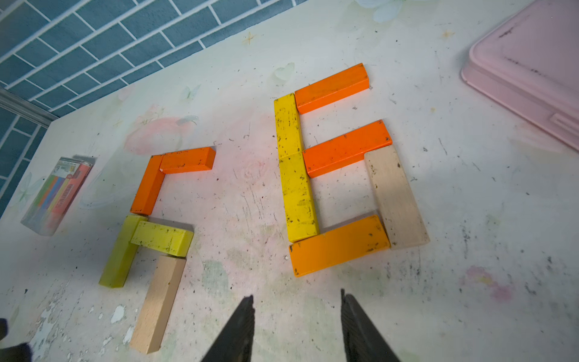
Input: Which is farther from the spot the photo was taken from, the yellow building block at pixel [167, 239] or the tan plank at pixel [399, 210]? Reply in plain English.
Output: Comparing the tan plank at pixel [399, 210] and the yellow building block at pixel [167, 239], the more distant object is the yellow building block.
